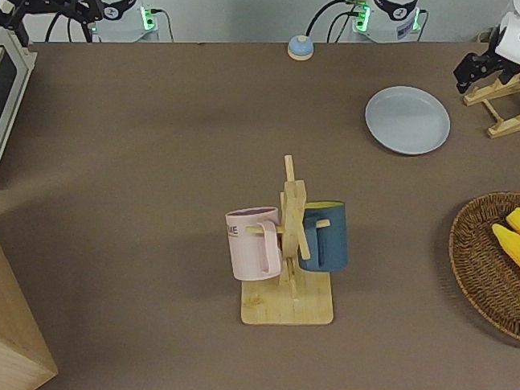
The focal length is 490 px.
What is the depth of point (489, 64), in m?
0.86
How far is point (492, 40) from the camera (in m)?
0.84
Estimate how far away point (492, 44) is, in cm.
83.8
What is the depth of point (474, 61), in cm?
85.1
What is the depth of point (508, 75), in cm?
93.6
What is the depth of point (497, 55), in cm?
83.5
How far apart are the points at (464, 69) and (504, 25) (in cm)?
11.3
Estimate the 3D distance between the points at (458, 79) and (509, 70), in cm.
11.9
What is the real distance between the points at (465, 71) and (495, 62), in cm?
5.1
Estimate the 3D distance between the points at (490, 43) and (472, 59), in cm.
3.9
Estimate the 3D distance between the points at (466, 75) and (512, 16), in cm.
13.6
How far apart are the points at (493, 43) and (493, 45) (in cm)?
0.5
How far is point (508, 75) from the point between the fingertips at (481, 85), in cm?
5.1
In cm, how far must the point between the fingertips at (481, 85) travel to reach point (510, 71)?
5.7
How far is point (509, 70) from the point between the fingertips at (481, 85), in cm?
5.7
